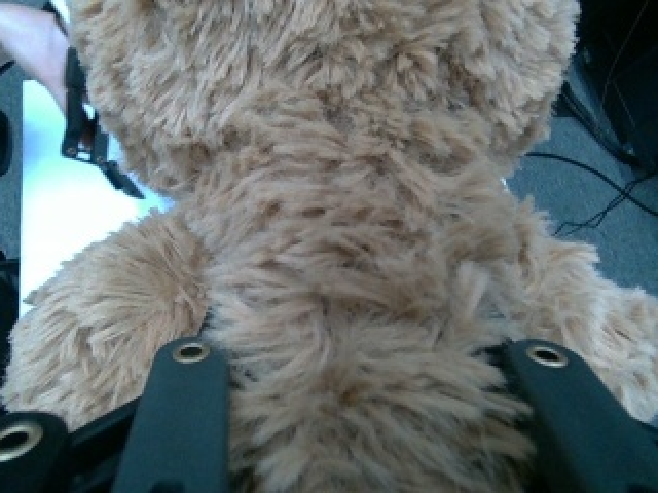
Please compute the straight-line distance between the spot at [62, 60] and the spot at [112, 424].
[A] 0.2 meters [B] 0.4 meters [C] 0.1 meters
[B] 0.4 meters

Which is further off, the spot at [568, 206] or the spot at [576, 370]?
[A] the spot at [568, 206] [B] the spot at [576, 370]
[A] the spot at [568, 206]

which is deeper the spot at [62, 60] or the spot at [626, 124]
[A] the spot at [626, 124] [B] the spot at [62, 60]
[A] the spot at [626, 124]

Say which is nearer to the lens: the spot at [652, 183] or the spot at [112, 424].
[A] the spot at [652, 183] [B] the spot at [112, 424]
[B] the spot at [112, 424]

